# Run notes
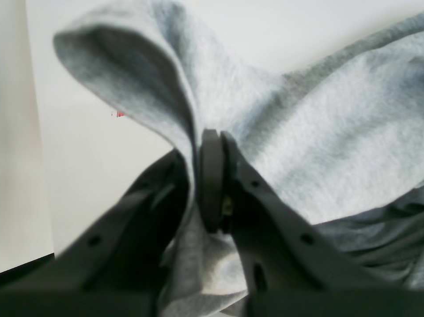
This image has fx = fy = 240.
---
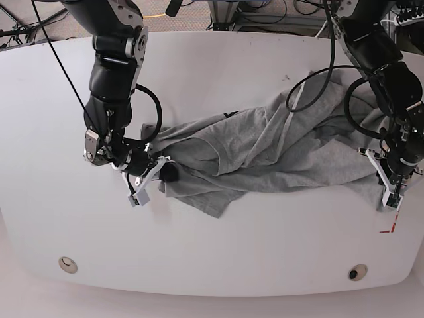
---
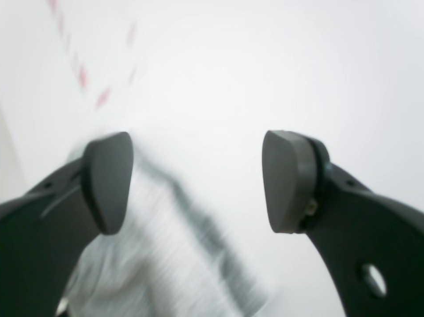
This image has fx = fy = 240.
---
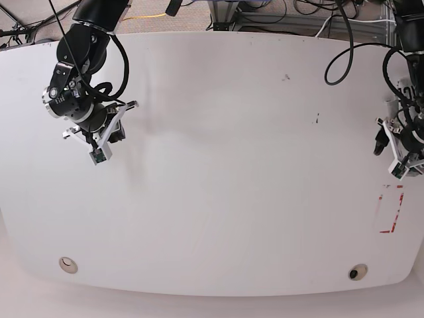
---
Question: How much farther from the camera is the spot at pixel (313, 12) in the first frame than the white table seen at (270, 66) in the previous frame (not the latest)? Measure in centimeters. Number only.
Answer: 5.5

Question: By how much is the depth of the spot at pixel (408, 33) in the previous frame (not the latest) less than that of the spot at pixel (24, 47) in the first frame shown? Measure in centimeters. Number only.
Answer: 34.3

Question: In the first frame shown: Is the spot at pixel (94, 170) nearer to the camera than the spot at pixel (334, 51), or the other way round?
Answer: spot at pixel (334, 51)

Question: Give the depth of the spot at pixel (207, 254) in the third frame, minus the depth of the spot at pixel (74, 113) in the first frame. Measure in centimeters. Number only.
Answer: -15.2

